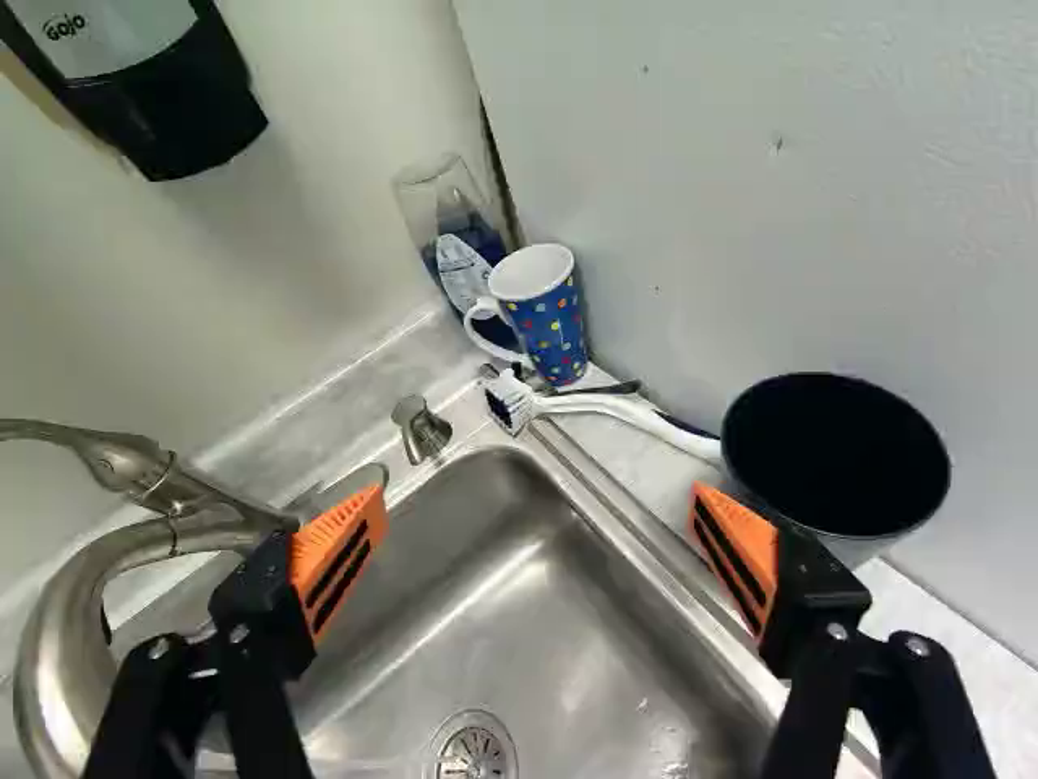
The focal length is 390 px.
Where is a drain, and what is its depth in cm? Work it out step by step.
Pixel: (471, 747)
Edges: (430, 744), (513, 744)
Span in pixels = 513 - 430 = 83 px
Physical span ~ 10.3 cm
Distance = focal length * physical span / span in pixels = 390 * 10.3 / 83 = 48.4 cm
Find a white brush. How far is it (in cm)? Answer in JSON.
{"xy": [513, 401], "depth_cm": 41.1}
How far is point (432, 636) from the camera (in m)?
0.519
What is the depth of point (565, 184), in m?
0.333
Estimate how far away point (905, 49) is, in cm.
13.0
